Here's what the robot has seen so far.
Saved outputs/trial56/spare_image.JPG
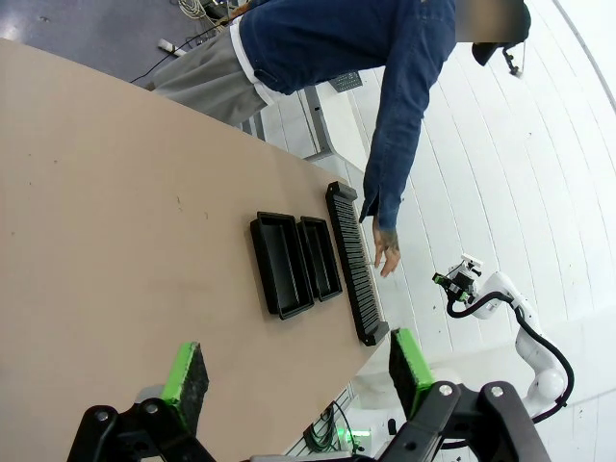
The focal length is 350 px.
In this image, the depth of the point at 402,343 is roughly 121 millimeters.
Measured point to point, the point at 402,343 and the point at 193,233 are 401 millimeters apart.
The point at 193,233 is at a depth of 470 millimeters.
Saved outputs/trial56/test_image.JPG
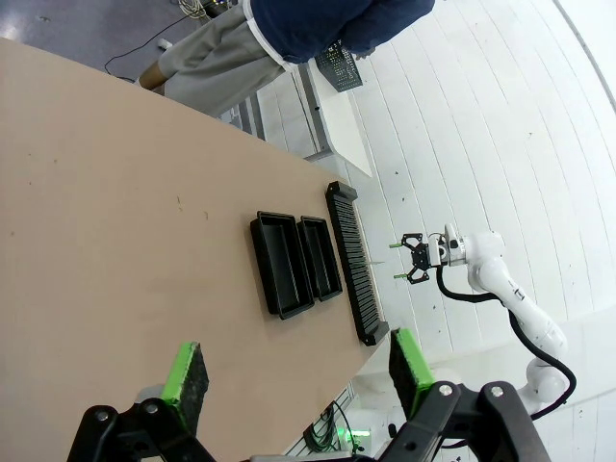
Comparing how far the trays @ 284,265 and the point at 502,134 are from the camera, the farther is the point at 502,134.
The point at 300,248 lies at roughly 697 millimeters from the camera.
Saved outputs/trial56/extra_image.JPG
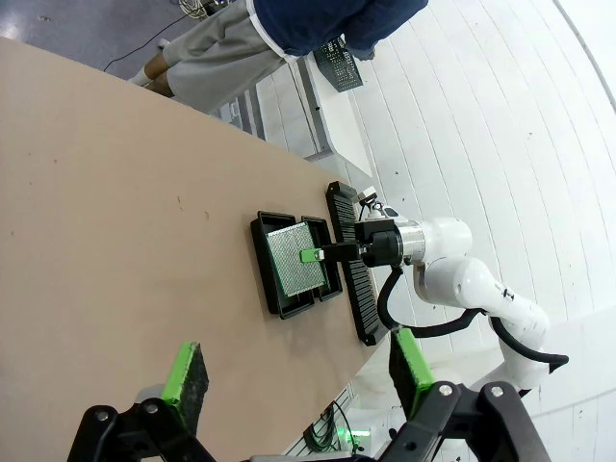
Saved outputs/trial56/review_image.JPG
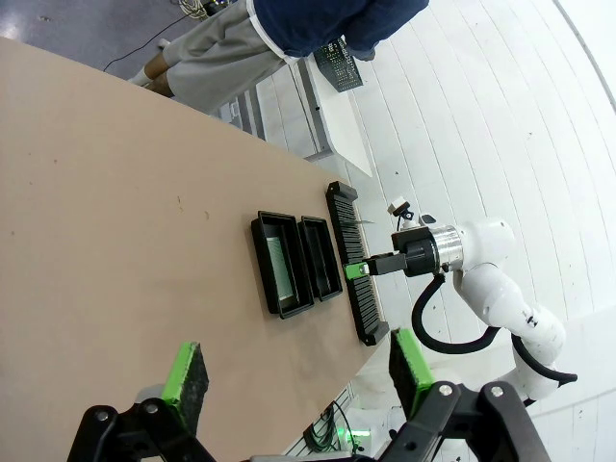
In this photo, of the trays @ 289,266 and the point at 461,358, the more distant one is the point at 461,358.
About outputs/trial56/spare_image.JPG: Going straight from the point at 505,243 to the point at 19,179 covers 2064 millimeters.
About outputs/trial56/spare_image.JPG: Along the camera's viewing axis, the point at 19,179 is 249 millimeters out.
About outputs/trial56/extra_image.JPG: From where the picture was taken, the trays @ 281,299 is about 588 millimeters away.
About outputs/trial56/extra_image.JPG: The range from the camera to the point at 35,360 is 223 millimeters.
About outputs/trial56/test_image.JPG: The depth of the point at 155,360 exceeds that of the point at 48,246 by 82 millimeters.
